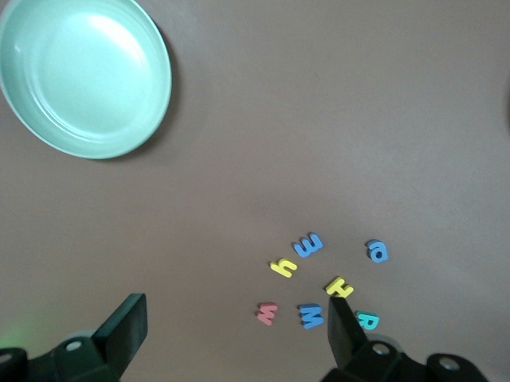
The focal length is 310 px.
* **deeper object, the blue rounded letter vs the green plate:** the blue rounded letter
* **line length the blue rounded letter @ (x=377, y=252) to the green plate @ (x=80, y=76):** 465 mm
* **the blue rounded letter width across:** 29 mm
